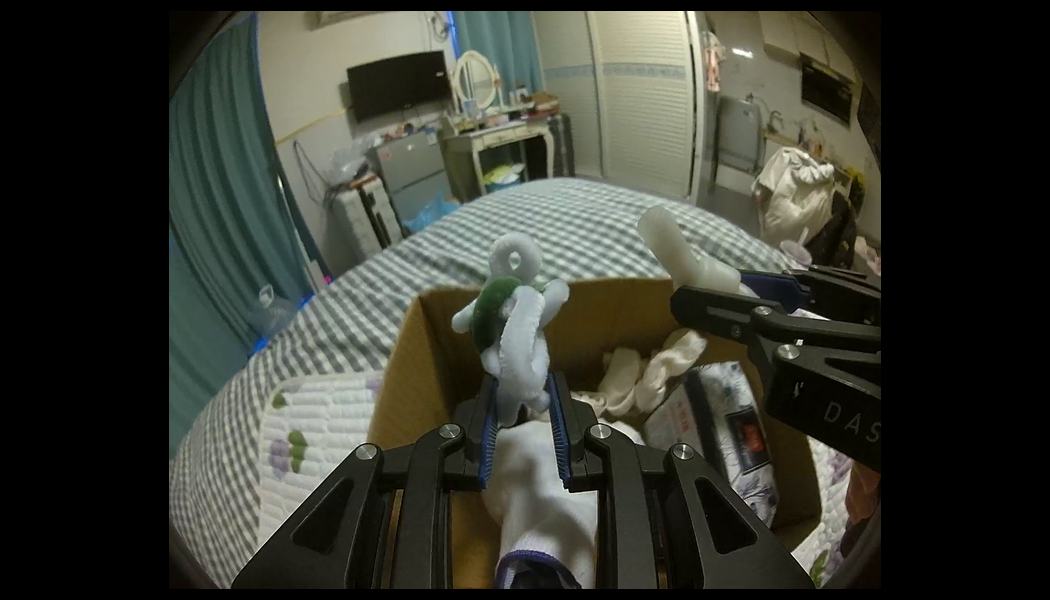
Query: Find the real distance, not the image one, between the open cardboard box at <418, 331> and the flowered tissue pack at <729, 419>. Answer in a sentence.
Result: Measured in 3D, the distance from the open cardboard box at <418, 331> to the flowered tissue pack at <729, 419> is 7.3in.
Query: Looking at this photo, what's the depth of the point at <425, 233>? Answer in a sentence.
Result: Looking through the camera, the point at <425, 233> is about 17.1in away.
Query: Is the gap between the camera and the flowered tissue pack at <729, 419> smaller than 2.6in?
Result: no
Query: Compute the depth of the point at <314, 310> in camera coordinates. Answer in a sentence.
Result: Along the camera's viewing axis, the point at <314, 310> is 12.0in out.
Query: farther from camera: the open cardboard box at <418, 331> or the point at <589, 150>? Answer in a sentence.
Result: Measured from the camera, the farther of the open cardboard box at <418, 331> and the point at <589, 150> is the point at <589, 150>.
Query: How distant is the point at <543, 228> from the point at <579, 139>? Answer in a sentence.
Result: The Euclidean distance from the point at <579, 139> to the point at <543, 228> measures 89.7in.
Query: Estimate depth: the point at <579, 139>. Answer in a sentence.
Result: Seen from the camera, the point at <579, 139> lies at a depth of 82.7in.
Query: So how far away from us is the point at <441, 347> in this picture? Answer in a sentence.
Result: In this image, the depth of the point at <441, 347> is roughly 7.1in.
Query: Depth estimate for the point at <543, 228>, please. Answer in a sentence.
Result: The distance between the lens and the point at <543, 228> is 15.5in.
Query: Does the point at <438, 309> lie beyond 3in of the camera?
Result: yes
